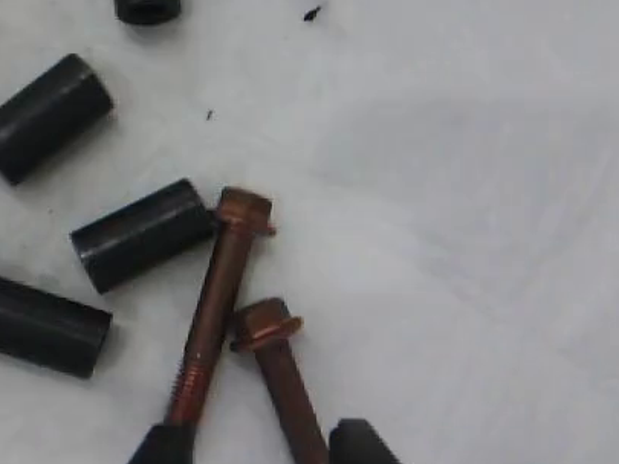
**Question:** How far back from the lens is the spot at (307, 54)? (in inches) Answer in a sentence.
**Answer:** Measured from the camera, the spot at (307, 54) is 8.6 in away.

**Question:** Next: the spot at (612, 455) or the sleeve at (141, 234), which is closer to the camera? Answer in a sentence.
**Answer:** Looking at the spot at (612, 455) and the sleeve at (141, 234), the camera sits closer to the sleeve at (141, 234).

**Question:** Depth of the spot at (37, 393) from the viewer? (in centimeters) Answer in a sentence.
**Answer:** Measured from the camera, the spot at (37, 393) is 18.9 cm away.

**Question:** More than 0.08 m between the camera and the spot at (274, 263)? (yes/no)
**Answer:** Yes.

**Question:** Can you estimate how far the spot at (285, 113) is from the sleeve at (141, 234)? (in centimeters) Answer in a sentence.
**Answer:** The actual distance between the sleeve at (141, 234) and the spot at (285, 113) is close to 5.6 cm.

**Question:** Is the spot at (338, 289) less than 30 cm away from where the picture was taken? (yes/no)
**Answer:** Yes.

